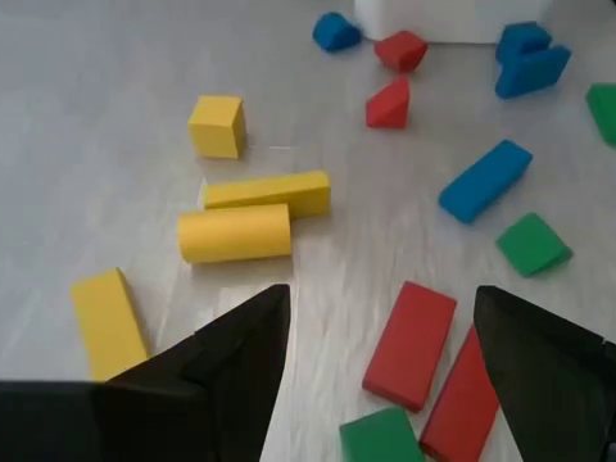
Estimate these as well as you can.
**quick q: the spot at pixel (x=194, y=154) farther from cam than the spot at pixel (x=479, y=44)? Write 1 for yes and 0 for no.**
0

**What's the depth of the spot at pixel (x=555, y=71) in this frame? Don't use digits.**
thirteen inches

**Who is nearer to the camera, the spot at pixel (x=335, y=232) or the spot at pixel (x=76, y=343)?**
the spot at pixel (x=76, y=343)

**In terms of distance to the camera, which is greater: the spot at pixel (x=181, y=398) or the spot at pixel (x=311, y=196)?**
the spot at pixel (x=311, y=196)

**Estimate the true distance between the spot at pixel (x=479, y=44) and the spot at pixel (x=76, y=343). Don't use digits.**
sixteen inches

**How long would a straight line from the spot at pixel (x=335, y=232) to the spot at pixel (x=194, y=154) be? Don't use digits.**
five inches

